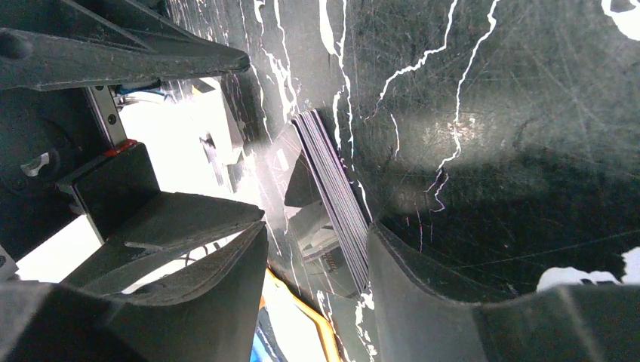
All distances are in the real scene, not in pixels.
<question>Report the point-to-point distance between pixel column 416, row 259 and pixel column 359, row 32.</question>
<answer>8.2 cm</answer>
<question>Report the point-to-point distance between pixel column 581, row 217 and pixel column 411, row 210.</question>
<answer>5.7 cm</answer>
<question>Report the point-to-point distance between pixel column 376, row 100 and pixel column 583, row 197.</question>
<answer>7.1 cm</answer>
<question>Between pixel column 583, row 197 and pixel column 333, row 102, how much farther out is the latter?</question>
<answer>7.5 cm</answer>
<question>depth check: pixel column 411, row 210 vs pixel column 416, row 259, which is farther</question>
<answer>pixel column 411, row 210</answer>
